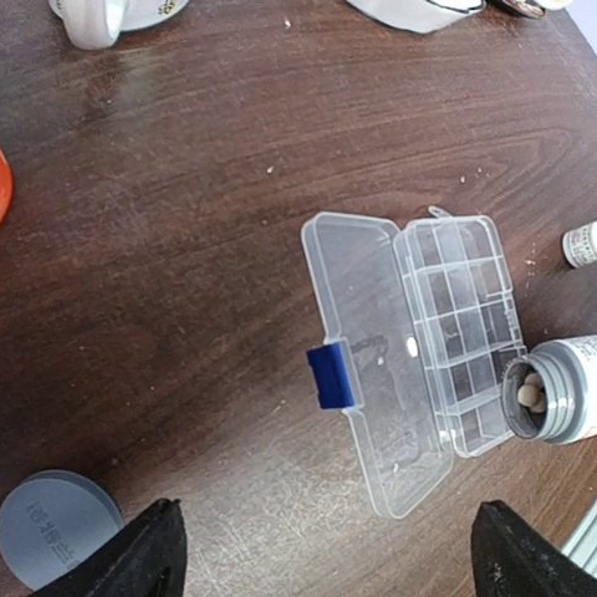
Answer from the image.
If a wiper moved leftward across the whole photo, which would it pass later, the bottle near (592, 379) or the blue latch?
The blue latch.
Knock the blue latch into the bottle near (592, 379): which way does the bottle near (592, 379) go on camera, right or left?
Right.
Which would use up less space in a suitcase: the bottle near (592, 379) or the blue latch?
The blue latch.
